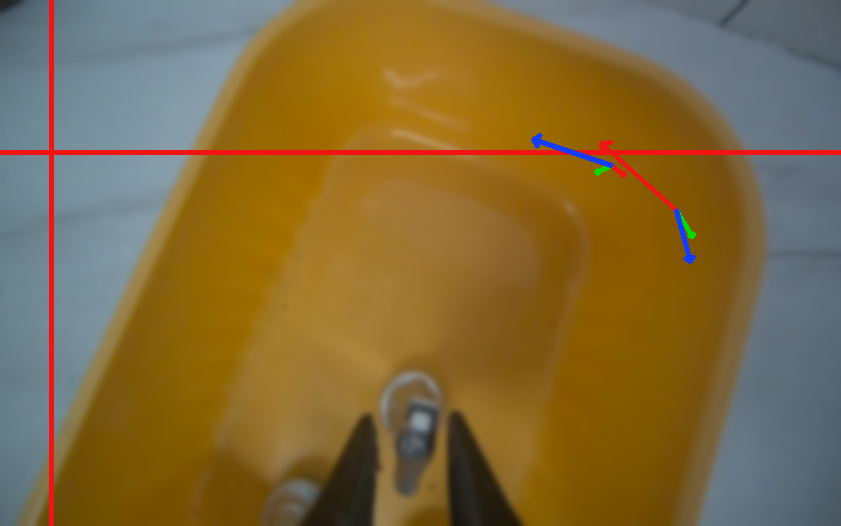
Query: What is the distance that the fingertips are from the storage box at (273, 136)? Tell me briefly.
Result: The storage box at (273, 136) is 4.4 inches away.
